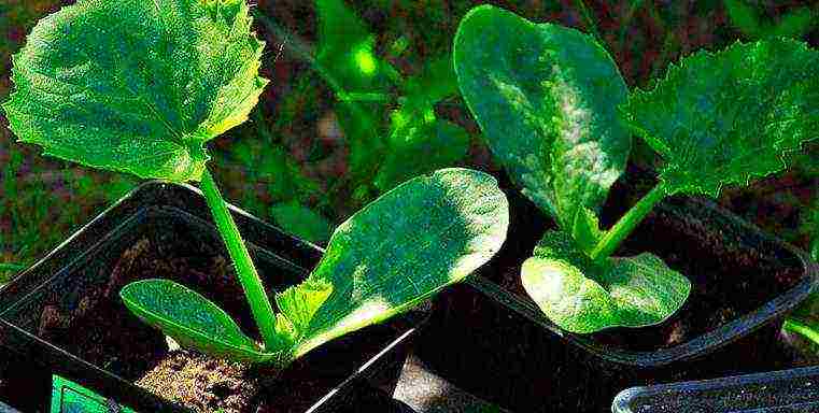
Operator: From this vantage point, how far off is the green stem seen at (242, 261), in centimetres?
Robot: 49.2cm
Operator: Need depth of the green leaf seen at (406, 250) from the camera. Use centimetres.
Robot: 49.8cm
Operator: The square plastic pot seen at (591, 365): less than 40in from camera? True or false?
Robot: true
